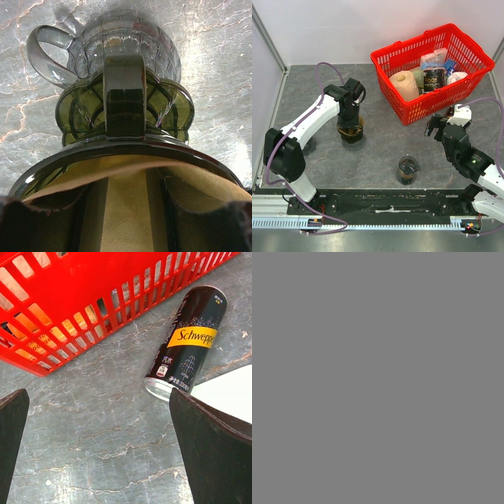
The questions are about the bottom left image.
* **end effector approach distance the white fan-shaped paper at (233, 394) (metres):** 0.086
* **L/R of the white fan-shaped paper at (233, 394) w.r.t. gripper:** right
